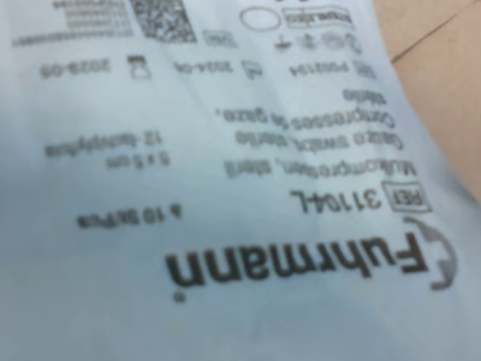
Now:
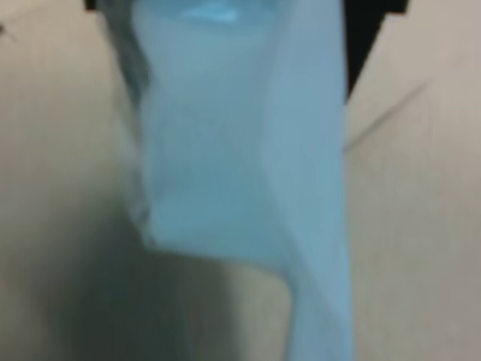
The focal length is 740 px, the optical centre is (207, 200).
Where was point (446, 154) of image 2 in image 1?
[461, 89]
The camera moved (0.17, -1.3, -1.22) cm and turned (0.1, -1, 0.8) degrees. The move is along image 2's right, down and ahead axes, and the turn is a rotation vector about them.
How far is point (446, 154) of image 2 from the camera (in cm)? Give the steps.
In image 1: (461, 89)
Lens distortion: small
With the camera's turn undone = (461, 89) rotated by (-0.1, 1, -0.8) degrees = (474, 86)
Disparity in y = 86 - 154 = -68 px
Pixels from centre = 86 - 200 = -114 px
Depth = (focal length * move down - pixels from centre * move ahead) / disparity = (740 * (-1.3) - (-114) * (-1.22)) / (-68) = (-962 - 139.08) / (-68) = -1101.08 / (-68) = 16.2 cm
